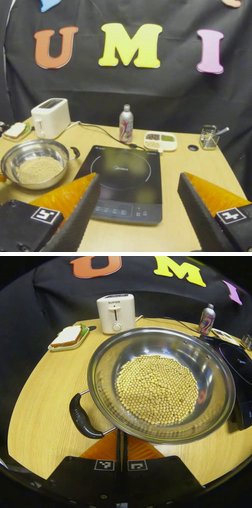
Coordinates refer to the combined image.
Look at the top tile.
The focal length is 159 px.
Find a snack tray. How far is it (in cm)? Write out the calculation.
Position in the image: (160, 141)
Endpoints: (143, 140), (177, 143)
Apparent span = sqrt((177 - 143)^2 + (143 - 140)^2) = 34 px
True span ≈ 15.8 cm
Distance from the camera = focal length * true span / apparent span = 159 * 15.8 / 34 = 73.9 cm
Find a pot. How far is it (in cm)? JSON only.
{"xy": [35, 168], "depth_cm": 46.0}
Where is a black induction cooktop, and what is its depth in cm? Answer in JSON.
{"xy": [124, 178], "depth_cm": 45.0}
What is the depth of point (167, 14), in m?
0.738
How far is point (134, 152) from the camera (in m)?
0.592
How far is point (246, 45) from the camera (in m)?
0.708
